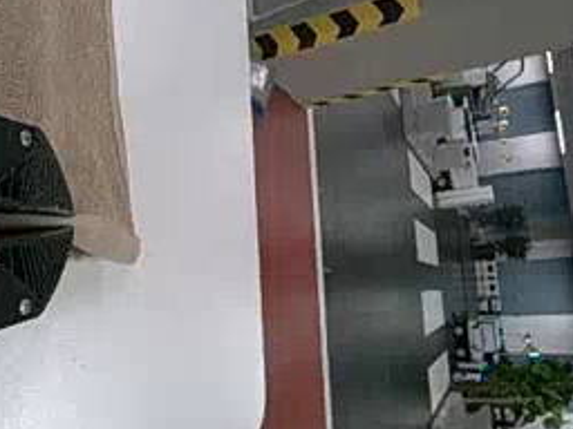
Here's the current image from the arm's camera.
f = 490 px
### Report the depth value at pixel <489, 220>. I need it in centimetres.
1397 cm or so.

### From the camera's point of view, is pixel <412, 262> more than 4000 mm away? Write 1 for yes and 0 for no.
1

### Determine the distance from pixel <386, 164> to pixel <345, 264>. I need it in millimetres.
That's roughly 2045 mm.

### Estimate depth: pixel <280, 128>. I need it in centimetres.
I'd say 286 cm.

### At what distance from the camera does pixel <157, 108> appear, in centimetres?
About 34 cm from the camera.

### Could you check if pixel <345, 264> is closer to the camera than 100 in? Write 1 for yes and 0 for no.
0

